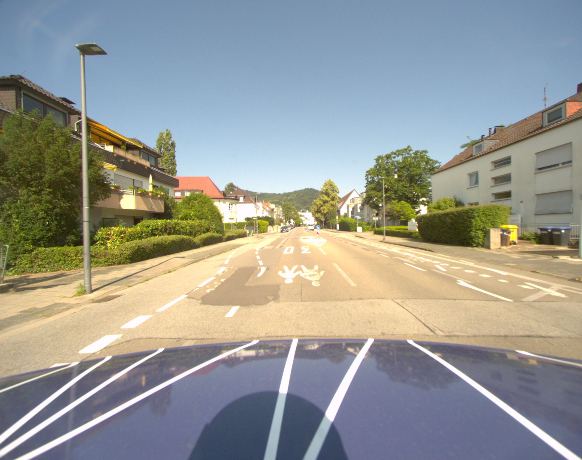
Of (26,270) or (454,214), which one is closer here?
(26,270)

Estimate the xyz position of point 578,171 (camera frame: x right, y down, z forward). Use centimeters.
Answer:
(1711, -350, 1288)

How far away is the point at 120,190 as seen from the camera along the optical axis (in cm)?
1423

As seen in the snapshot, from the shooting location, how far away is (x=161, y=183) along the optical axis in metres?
20.5

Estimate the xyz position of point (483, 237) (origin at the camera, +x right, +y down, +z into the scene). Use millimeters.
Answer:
(11261, 467, 12799)

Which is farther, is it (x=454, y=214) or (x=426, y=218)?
(x=426, y=218)

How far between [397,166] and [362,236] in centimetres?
2442

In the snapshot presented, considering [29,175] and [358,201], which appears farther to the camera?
[358,201]

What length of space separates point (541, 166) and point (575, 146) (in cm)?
201

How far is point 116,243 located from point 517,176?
26.3 metres

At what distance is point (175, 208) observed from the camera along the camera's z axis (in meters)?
19.7

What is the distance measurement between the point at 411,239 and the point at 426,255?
7.96m

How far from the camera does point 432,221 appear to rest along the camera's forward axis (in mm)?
16777

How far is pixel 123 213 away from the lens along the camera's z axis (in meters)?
16.0

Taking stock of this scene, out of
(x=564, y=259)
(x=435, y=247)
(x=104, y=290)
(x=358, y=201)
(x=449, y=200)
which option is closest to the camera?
(x=104, y=290)

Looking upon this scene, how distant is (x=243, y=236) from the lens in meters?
28.6

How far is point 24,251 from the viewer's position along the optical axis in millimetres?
8727

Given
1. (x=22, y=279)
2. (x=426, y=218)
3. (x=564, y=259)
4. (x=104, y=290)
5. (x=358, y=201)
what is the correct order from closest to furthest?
(x=104, y=290) → (x=564, y=259) → (x=22, y=279) → (x=426, y=218) → (x=358, y=201)

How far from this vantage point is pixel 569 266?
22.9 ft

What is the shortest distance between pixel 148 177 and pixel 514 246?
80.8 ft

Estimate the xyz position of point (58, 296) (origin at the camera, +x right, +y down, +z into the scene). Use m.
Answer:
(-5.92, 1.68, 5.84)

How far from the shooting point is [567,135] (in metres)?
13.4

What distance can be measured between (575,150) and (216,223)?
82.1 ft
